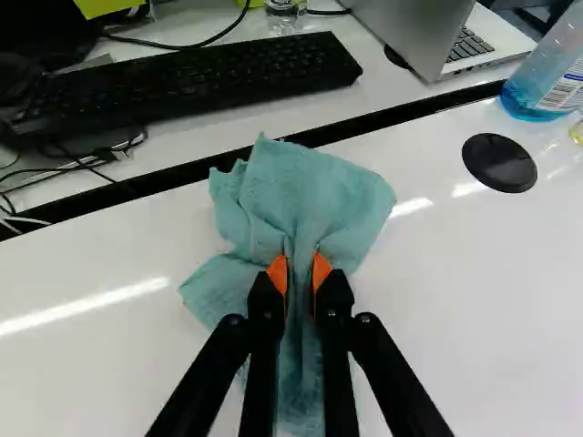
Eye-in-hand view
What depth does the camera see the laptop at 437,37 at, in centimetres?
26.0 cm.

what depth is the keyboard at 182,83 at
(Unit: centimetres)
I'd say 26.3 cm.

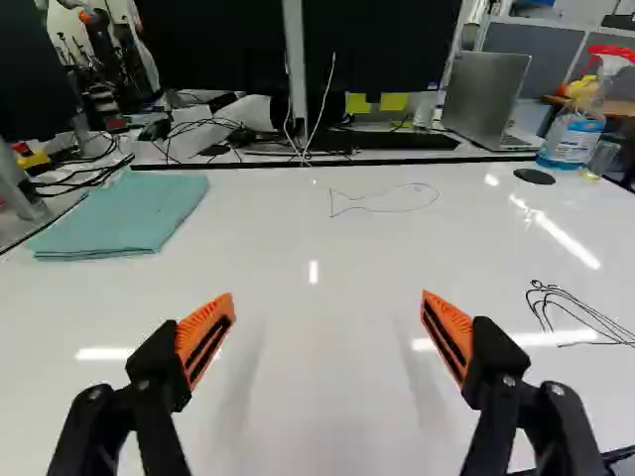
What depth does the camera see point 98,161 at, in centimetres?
74.7 cm.

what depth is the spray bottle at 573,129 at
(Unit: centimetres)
I'd say 55.1 cm.

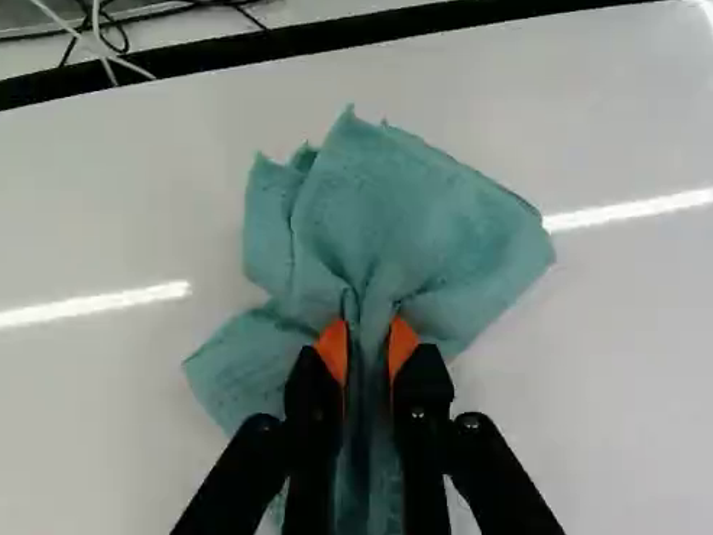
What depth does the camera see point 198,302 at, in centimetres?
22.4 cm.

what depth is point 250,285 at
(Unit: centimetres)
I'd say 22.7 cm.

